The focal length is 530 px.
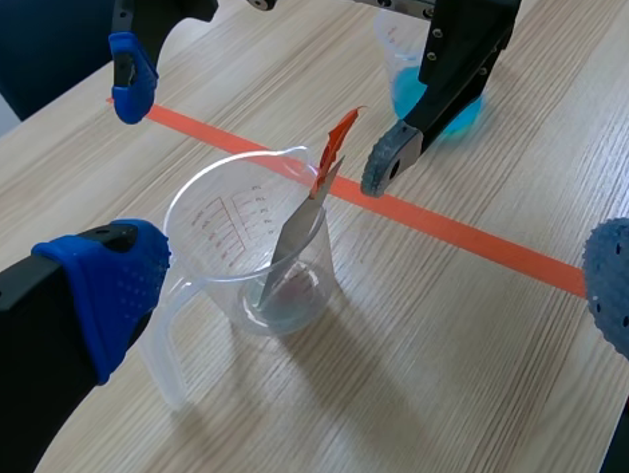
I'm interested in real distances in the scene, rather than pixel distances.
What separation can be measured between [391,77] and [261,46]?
228mm

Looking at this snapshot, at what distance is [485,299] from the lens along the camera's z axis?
32.7 centimetres

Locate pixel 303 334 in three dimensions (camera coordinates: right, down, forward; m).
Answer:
(-0.007, 0.062, 0.339)

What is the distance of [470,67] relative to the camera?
7.52 inches

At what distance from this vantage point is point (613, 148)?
38.5 centimetres

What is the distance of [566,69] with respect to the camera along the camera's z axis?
0.455m

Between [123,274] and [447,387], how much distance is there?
9.54 inches

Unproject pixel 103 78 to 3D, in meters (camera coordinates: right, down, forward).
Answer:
(-0.240, -0.180, 0.601)

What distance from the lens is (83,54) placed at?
0.662 m

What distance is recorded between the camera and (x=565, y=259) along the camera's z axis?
13.13 inches

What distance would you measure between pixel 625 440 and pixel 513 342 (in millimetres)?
245

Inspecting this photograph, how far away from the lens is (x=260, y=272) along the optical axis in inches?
10.72

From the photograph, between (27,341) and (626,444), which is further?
(626,444)

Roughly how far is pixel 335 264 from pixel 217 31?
0.389 metres

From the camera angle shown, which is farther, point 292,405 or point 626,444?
point 626,444

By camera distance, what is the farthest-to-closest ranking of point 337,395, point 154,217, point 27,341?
point 154,217
point 337,395
point 27,341

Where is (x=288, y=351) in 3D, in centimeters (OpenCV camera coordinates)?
(-1.6, 7.2, 33.3)

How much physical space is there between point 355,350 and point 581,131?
252 mm

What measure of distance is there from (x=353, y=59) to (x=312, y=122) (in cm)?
10.1

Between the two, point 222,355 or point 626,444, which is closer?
point 222,355

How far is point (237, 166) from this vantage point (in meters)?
0.326

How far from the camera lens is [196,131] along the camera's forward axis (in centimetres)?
50.0

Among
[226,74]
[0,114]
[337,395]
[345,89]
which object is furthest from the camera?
[0,114]
